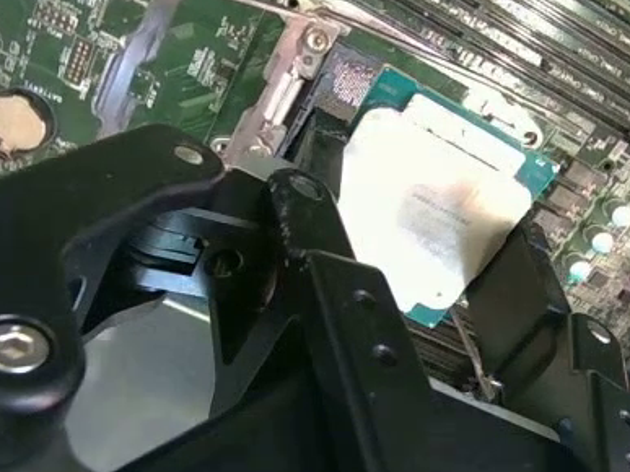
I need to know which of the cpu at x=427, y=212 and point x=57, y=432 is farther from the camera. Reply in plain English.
Of the cpu at x=427, y=212 and point x=57, y=432, the more remote from the camera is the cpu at x=427, y=212.
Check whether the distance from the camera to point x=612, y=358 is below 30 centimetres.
Yes
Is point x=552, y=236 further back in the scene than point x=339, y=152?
Yes
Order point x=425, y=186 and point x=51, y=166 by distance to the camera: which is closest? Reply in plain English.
For point x=425, y=186 versus point x=51, y=166, closer to the camera is point x=51, y=166.
